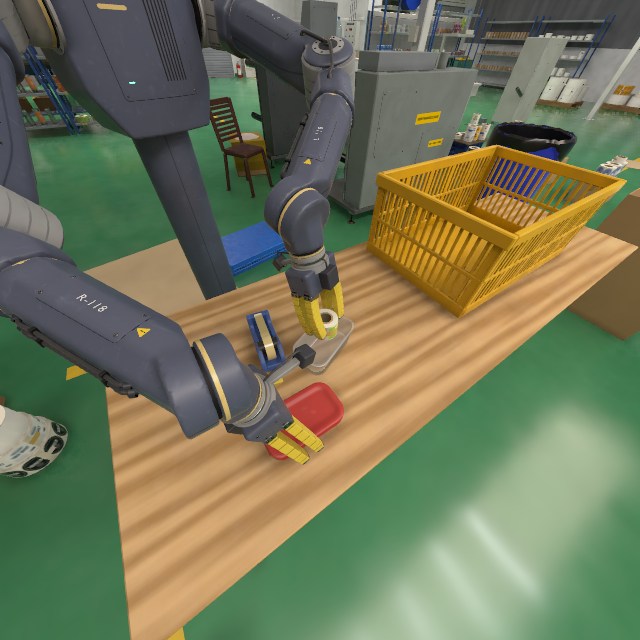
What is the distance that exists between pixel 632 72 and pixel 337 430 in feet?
45.744

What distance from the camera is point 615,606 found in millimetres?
831

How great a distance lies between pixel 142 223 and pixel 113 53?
7.723ft

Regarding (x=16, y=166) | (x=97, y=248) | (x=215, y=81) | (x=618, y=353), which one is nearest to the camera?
(x=16, y=166)

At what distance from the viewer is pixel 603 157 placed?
4.187 meters

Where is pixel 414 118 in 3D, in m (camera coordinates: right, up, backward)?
(0.788, 1.680, -2.050)

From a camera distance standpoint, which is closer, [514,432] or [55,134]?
[514,432]

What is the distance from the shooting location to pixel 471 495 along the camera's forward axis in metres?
1.025

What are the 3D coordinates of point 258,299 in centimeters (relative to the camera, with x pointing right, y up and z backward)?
(-18.4, 6.1, -73.5)

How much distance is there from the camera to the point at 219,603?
32.10 inches

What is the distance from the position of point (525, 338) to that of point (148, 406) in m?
0.934

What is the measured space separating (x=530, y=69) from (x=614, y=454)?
6.893 metres

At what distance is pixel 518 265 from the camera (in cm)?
69.6

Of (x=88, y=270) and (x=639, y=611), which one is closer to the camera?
(x=639, y=611)

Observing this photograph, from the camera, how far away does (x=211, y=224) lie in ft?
2.897

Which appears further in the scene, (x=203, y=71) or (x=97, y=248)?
(x=97, y=248)

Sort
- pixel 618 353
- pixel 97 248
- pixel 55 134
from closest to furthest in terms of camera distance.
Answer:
pixel 618 353
pixel 97 248
pixel 55 134

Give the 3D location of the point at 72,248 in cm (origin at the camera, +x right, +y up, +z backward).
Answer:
(-212.2, 61.3, -210.8)

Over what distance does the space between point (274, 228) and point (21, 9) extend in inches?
23.06

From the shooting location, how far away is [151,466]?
44.7 cm

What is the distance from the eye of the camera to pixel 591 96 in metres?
8.198

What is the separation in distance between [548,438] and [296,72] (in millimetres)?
1715

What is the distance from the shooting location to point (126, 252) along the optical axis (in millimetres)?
2088
